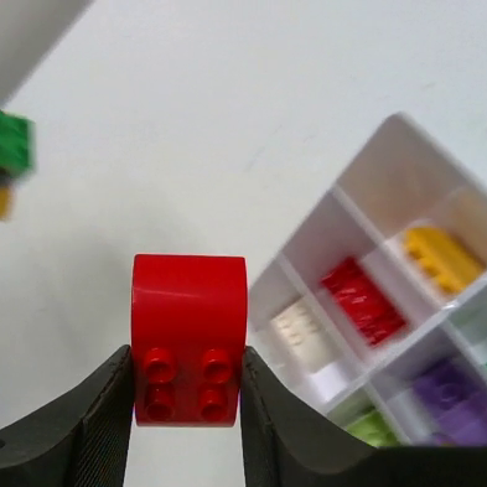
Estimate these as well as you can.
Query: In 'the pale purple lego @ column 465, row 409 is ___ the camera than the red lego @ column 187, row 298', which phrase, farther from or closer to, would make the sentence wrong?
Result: closer to
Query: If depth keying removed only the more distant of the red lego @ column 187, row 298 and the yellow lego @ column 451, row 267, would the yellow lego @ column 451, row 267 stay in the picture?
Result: no
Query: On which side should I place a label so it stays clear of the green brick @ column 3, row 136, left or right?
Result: right
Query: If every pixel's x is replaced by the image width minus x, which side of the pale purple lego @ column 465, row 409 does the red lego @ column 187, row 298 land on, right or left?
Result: right
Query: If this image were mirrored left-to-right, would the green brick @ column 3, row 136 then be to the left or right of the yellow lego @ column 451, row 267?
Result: right
